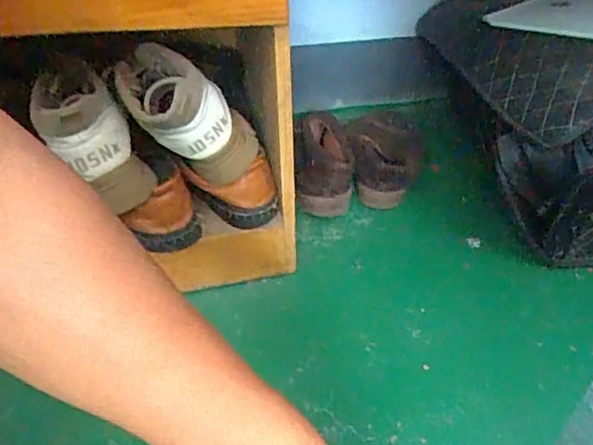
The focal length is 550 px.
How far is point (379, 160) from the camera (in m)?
0.892
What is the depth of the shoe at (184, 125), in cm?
62.6
